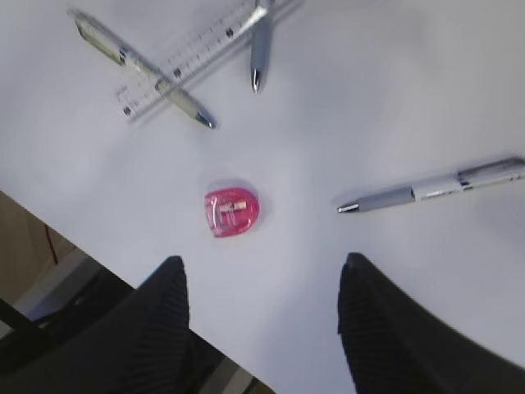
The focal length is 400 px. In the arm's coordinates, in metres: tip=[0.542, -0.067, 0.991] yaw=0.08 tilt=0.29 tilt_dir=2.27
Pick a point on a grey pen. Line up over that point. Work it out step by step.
Grey pen: pixel (507, 170)
Where the gripper would land: (298, 166)
Error right in the picture ≈ 0.146 m
Error up in the picture ≈ 0.001 m
Picture right, in the arm's axes = (cos(yaw), sin(yaw)) = (cos(0.08), sin(0.08)) = (0.997, 0.080)
Picture up, in the arm's axes = (-sin(yaw), cos(yaw)) = (-0.080, 0.997)
Move = error right × picture right + error up × picture up = 0.146 × (0.997, 0.080) + 0.001 × (-0.080, 0.997) = (0.145, 0.013) m
Goal = tip + move = (0.542, -0.067) + (0.145, 0.013) = (0.687, -0.054) m
Length of the move = √(0.145² + 0.013²) = 0.146 m
Already lined up (within 0.02 m)? 0.146 ≥ 0.02, so no
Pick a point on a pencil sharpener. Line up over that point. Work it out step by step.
Pencil sharpener: pixel (232, 208)
Where the gripper would land: (298, 166)
Error right in the picture ≈ -0.049 m
Error up in the picture ≈ -0.031 m
Picture right, in the arm's axes = (cos(yaw), sin(yaw)) = (cos(0.08), sin(0.08)) = (0.997, 0.080)
Picture up, in the arm's axes = (-sin(yaw), cos(yaw)) = (-0.080, 0.997)
Move = error right × picture right + error up × picture up = -0.049 × (0.997, 0.080) + (-0.031) × (-0.080, 0.997) = (-0.046, -0.035) m
Goal = tip + move = (0.542, -0.067) + (-0.046, -0.035) = (0.496, -0.102) m
Length of the move = √((-0.046)² + (-0.035)²) = 0.058 m
Already lined up (within 0.02 m)? 0.058 ≥ 0.02, so no
